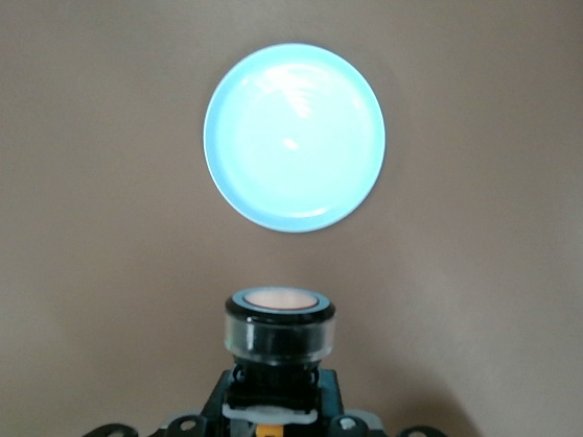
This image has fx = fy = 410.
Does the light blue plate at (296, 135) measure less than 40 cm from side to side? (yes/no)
yes

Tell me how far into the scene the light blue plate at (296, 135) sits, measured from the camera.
Estimated at 17 in.

